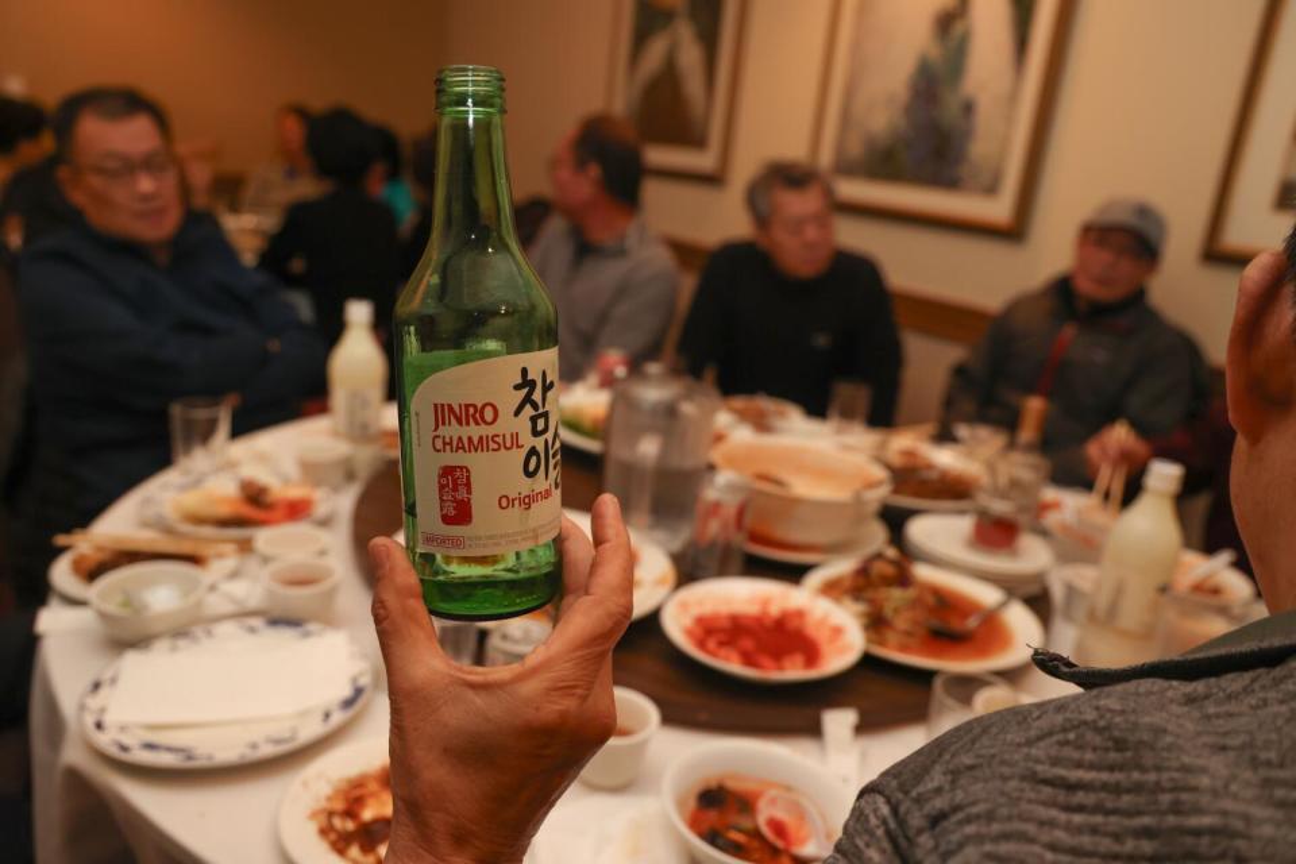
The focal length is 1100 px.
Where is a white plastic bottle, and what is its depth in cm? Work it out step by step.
Position in the image: (1134, 573)
Edge pixels: (1104, 664), (1172, 462)
Apparent size = sqrt((1172 - 1104)^2 + (664 - 462)^2) = 213 px
Actual size ≈ 22.9 cm
Depth = focal length * actual size / apparent size = 1100 * 22.9 / 213 = 118.3 cm
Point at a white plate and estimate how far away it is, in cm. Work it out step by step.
Position in the image: (222, 735)
Edge pixels: (84, 732), (373, 681)
Apparent size = sqrt((373 - 84)^2 + (732 - 681)^2) = 293 px
Actual size ≈ 25.0 cm
Depth = focal length * actual size / apparent size = 1100 * 25.0 / 293 = 93.9 cm
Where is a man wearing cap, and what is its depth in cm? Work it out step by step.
Position in the image: (1087, 347)
Edge pixels: (1014, 425), (1163, 220)
Apparent size = sqrt((1163 - 1014)^2 + (425 - 220)^2) = 253 px
Actual size ≈ 52.3 cm
Depth = focal length * actual size / apparent size = 1100 * 52.3 / 253 = 227.4 cm
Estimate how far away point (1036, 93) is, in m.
2.490
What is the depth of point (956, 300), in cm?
276.9
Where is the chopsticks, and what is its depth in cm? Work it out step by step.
Position in the image: (147, 544)
Edge pixels: (54, 537), (238, 550)
Apparent size = sqrt((238 - 54)^2 + (550 - 537)^2) = 184 px
Actual size ≈ 19.9 cm
Depth = focal length * actual size / apparent size = 1100 * 19.9 / 184 = 119.0 cm
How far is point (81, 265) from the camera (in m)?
1.763
